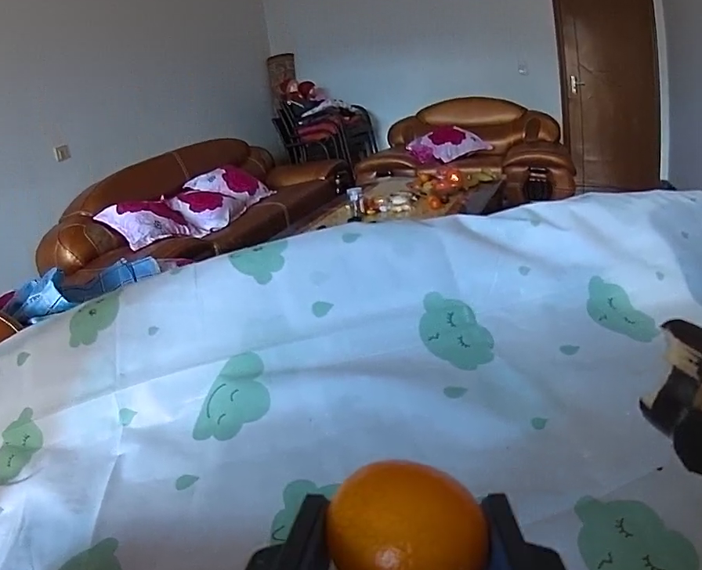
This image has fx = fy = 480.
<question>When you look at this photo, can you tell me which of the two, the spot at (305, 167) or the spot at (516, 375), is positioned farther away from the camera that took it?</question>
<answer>the spot at (305, 167)</answer>
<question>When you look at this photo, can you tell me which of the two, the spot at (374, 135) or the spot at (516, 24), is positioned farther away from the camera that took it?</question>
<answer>the spot at (374, 135)</answer>
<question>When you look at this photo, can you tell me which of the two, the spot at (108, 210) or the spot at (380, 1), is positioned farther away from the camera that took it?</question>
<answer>the spot at (380, 1)</answer>
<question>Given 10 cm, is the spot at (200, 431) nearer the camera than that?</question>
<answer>no</answer>
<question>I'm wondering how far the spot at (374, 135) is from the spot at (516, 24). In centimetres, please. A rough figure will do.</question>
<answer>161 cm</answer>
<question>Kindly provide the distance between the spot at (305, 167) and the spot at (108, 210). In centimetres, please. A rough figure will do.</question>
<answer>157 cm</answer>
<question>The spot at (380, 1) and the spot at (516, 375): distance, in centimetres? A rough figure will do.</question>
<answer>438 cm</answer>
